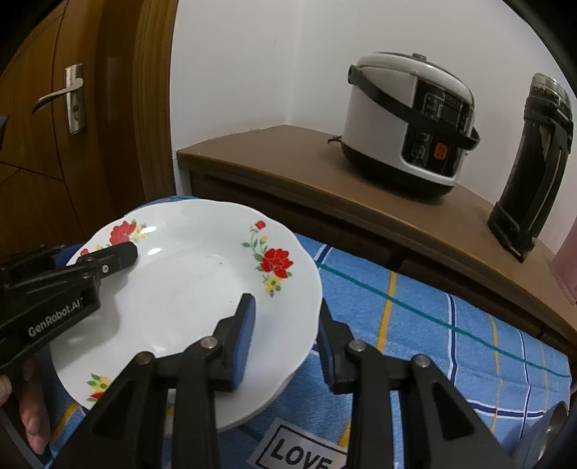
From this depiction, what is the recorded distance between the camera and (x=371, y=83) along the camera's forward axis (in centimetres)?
20.9

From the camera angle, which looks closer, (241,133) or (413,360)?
(413,360)

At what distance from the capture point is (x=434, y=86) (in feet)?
0.54

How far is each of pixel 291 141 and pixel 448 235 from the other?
350 mm

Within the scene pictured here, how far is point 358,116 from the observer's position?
0.861 ft

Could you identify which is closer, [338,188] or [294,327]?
[294,327]

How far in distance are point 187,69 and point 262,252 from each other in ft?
1.10

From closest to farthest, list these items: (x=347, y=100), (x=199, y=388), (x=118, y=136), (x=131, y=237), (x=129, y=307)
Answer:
(x=199, y=388) < (x=129, y=307) < (x=131, y=237) < (x=118, y=136) < (x=347, y=100)

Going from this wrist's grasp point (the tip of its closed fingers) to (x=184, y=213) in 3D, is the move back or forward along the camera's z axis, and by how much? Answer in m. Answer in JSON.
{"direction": "forward", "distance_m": 0.039}

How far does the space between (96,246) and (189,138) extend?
0.933 ft

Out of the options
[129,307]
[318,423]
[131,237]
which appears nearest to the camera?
[318,423]

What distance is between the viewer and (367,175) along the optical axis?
0.30 meters

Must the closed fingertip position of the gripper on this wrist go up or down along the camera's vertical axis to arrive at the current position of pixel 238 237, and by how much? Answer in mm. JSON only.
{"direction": "up", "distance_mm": 43}

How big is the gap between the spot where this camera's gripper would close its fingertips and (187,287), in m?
0.07

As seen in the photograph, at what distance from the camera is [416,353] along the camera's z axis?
0.14 metres

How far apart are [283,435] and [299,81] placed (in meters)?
0.73

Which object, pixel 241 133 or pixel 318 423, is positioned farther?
pixel 241 133

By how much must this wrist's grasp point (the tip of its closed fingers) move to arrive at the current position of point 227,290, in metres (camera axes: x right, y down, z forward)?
(-0.038, -0.007, 0.014)

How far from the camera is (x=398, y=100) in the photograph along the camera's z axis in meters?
0.20

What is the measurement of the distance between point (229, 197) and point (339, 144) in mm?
300

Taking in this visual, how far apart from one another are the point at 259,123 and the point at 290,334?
53.0cm

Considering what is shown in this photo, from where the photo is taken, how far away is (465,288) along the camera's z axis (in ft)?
0.67

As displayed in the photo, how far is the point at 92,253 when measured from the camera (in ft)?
0.34

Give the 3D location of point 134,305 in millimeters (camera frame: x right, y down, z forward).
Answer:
(-105, 42, 127)

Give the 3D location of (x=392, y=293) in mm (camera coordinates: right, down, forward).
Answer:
(108, 46, 192)

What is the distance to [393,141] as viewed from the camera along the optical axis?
0.762ft

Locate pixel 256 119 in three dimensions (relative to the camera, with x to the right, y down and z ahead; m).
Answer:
(-0.063, -0.310, 0.476)
